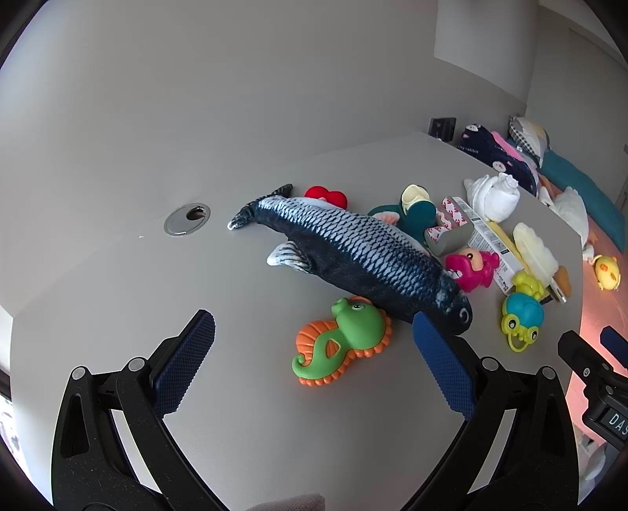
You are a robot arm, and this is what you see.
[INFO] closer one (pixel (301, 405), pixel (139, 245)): Pixel (301, 405)
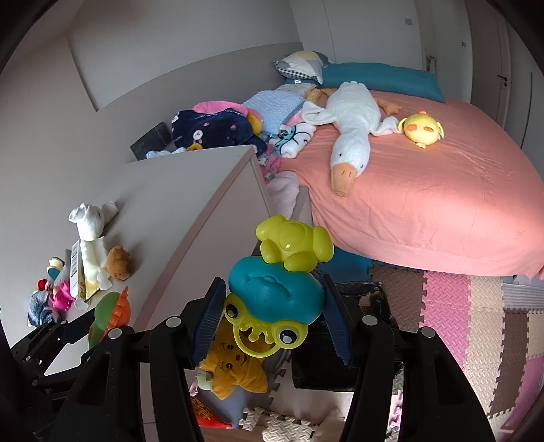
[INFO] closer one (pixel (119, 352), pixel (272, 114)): Pixel (119, 352)
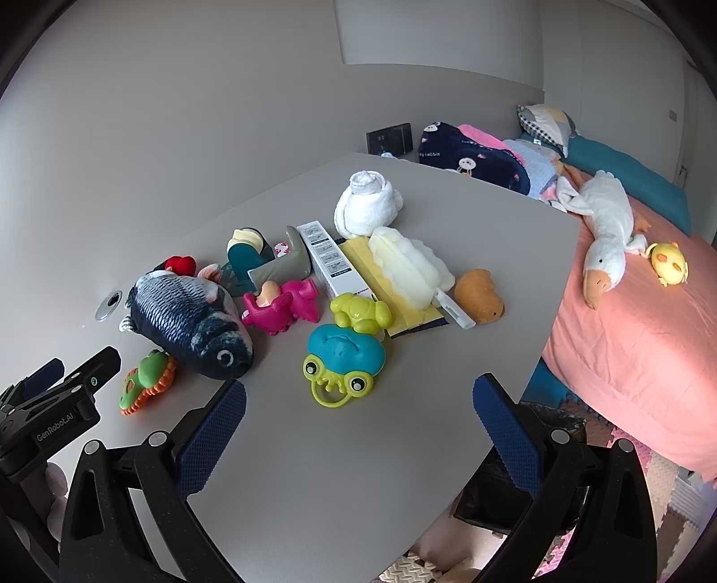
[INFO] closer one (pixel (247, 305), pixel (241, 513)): Pixel (241, 513)
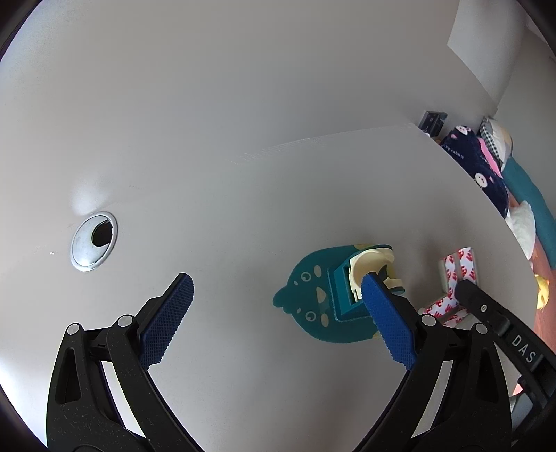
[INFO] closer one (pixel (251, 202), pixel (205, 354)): Pixel (205, 354)
